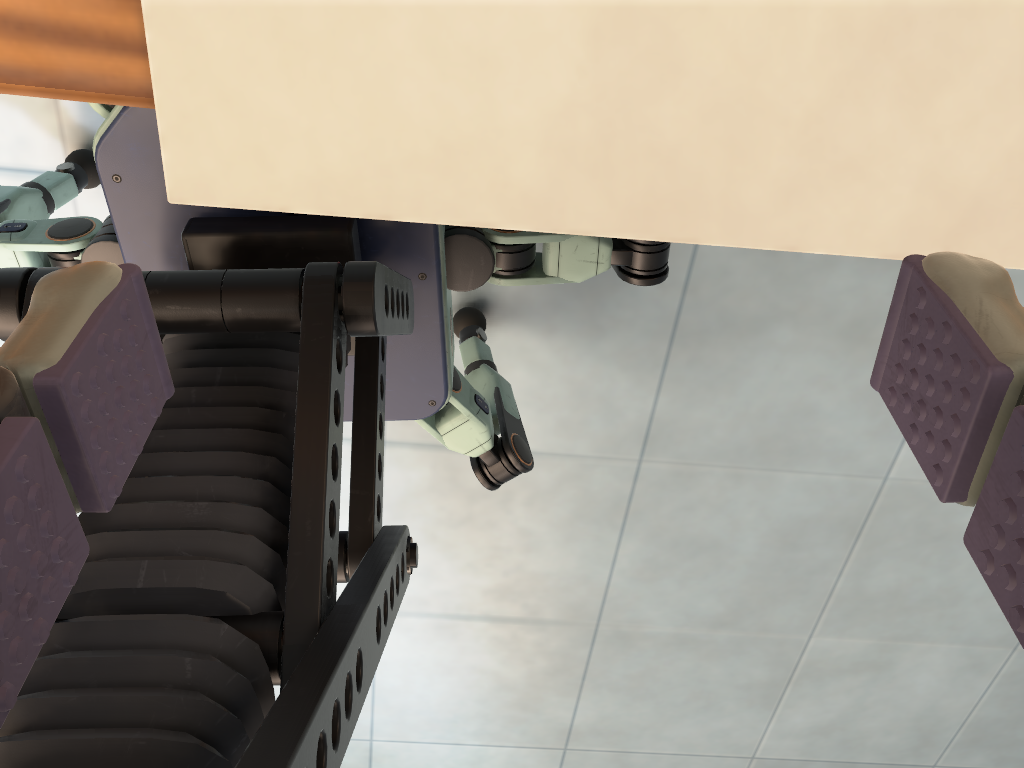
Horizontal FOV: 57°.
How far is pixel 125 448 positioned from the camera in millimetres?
127

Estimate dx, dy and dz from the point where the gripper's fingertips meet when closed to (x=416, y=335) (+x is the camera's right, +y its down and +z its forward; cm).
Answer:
(-10.0, -4.1, 83.4)

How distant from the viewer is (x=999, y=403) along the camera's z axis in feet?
0.372

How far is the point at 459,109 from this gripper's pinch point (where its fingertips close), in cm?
20.7

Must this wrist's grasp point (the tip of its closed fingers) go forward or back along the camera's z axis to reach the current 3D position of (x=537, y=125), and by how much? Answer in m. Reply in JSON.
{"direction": "forward", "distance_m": 0.191}

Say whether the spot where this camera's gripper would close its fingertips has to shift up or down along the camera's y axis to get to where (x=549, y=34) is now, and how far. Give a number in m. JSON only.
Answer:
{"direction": "up", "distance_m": 0.106}

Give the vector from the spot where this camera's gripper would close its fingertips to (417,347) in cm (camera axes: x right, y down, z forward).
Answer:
(-10.0, -2.9, 84.3)

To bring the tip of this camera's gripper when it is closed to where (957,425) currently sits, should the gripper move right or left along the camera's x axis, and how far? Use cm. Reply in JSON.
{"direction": "right", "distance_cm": 5.4}

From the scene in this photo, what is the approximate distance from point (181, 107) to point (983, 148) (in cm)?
28.3

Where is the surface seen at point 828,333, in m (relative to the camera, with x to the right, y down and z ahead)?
(0.448, -0.071, 1.340)

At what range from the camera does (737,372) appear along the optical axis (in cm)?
137.8

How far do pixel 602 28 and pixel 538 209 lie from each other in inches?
2.69

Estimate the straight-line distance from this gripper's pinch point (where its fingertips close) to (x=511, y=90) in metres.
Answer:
0.205

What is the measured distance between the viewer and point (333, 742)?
469 mm

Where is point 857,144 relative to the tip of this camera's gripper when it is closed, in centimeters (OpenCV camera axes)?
(12.2, -7.6, 19.8)

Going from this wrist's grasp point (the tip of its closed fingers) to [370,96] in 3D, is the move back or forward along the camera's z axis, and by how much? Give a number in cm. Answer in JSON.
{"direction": "forward", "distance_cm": 18.4}

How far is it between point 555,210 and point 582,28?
0.066m

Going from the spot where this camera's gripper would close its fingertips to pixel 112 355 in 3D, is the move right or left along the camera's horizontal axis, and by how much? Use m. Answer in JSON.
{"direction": "left", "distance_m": 0.054}

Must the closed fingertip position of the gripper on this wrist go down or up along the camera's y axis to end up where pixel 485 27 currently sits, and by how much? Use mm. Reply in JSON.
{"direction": "up", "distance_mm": 108}

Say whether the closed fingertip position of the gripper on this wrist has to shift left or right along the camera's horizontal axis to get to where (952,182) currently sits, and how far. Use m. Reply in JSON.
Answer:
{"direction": "right", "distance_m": 0.160}
